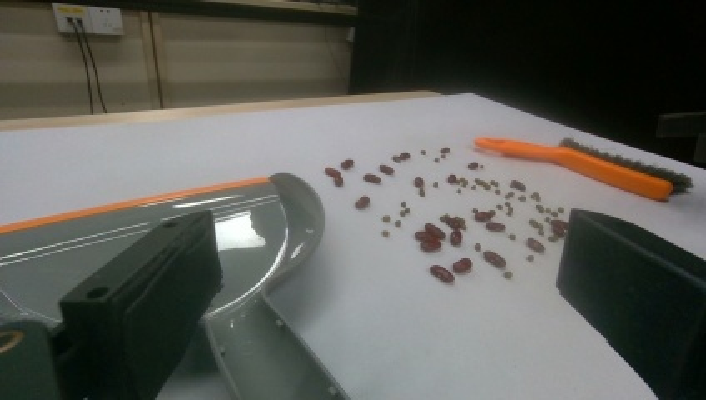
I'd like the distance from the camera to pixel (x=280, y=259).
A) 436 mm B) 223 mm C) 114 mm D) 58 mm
B
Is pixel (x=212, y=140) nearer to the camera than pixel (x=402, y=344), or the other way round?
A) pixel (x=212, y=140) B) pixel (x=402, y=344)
B
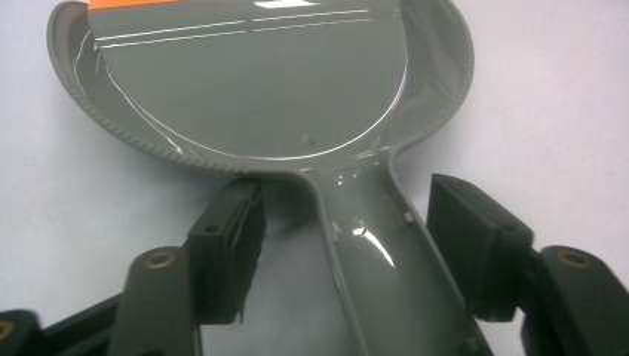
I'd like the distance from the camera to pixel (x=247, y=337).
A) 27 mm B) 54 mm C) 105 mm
C
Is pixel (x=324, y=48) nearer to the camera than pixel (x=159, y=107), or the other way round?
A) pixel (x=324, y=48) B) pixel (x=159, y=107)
B
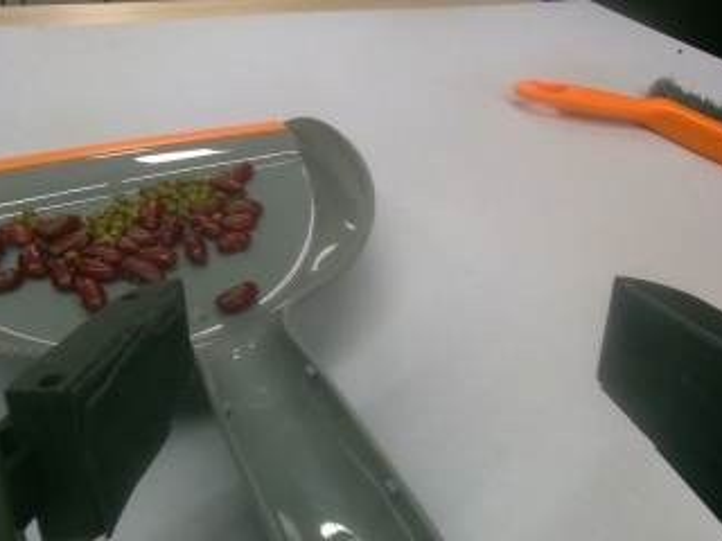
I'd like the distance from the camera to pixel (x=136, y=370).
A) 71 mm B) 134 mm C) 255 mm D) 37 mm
A
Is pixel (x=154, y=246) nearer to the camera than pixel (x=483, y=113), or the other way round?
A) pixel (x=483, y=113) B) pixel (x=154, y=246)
B
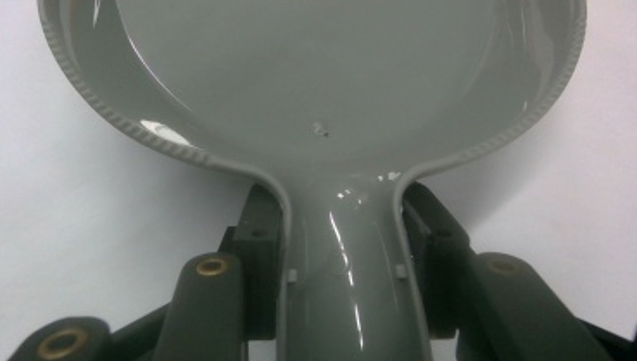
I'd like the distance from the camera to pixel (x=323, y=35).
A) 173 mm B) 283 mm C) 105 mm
A
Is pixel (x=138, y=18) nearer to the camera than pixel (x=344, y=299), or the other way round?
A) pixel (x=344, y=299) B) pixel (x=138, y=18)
A
